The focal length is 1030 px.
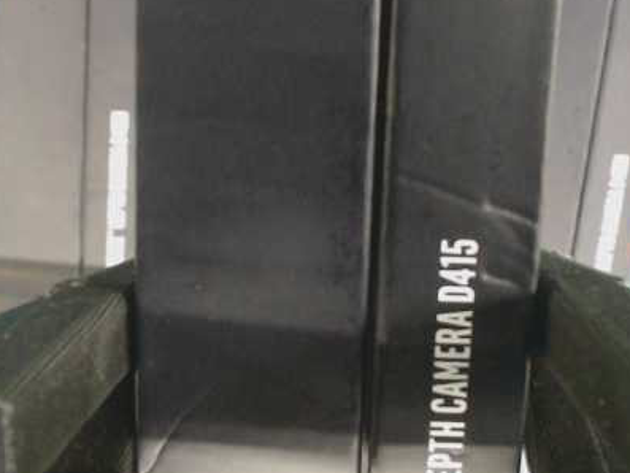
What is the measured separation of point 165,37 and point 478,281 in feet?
0.149

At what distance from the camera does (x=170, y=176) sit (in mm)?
118

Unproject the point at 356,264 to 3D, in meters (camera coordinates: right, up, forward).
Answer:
(0.005, -0.003, 0.121)

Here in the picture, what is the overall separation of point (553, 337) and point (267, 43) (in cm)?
4.8

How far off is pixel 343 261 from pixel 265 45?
0.027 meters

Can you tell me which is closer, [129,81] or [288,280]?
[288,280]

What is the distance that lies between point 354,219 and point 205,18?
0.028m

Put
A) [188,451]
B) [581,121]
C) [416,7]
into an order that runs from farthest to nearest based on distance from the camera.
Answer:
[581,121] → [188,451] → [416,7]

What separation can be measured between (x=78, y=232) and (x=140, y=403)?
216 millimetres

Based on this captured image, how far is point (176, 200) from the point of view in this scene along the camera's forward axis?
0.119m

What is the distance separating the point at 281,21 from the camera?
110mm

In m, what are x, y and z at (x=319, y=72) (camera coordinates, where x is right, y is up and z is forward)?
(0.001, 0.018, 0.111)

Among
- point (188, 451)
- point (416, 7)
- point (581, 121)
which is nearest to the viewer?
point (416, 7)

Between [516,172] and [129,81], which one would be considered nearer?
[516,172]

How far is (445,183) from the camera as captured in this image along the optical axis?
0.116 metres

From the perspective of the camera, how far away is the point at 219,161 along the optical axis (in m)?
0.117

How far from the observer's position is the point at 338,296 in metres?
0.123

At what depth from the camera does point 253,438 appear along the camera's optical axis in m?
0.137

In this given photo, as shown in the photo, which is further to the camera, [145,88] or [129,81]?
[129,81]

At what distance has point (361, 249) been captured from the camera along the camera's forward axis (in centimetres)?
12.0

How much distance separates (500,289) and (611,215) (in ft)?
0.728

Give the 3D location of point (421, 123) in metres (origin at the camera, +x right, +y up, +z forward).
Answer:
(0.012, 0.013, 0.113)

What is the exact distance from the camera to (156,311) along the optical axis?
0.410ft
